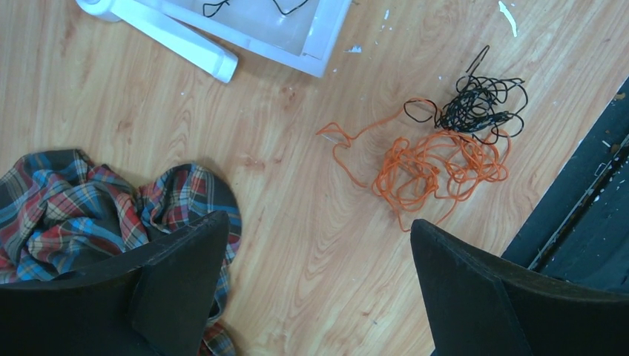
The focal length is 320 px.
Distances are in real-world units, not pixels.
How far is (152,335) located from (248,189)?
30.1 cm

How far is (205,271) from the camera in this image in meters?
0.121

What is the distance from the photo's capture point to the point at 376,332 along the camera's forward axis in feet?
1.254

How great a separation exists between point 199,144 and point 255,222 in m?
0.116

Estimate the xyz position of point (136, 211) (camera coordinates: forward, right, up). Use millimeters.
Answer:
(374, -216, -36)

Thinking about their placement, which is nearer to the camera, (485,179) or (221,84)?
(485,179)

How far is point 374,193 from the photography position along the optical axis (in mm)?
343

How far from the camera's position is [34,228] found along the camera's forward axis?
39.0 centimetres

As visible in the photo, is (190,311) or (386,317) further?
(386,317)

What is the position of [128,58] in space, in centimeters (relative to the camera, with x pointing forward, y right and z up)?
(38.2, -23.1, 14.8)

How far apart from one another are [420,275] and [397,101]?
0.734 feet

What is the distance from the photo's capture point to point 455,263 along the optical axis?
0.322 ft

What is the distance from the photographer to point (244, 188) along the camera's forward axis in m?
0.382

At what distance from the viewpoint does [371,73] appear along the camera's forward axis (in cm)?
31.9

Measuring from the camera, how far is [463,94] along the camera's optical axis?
279mm

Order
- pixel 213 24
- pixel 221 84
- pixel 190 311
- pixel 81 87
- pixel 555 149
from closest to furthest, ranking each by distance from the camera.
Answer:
pixel 190 311, pixel 213 24, pixel 555 149, pixel 221 84, pixel 81 87

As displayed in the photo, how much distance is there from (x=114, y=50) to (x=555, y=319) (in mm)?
476
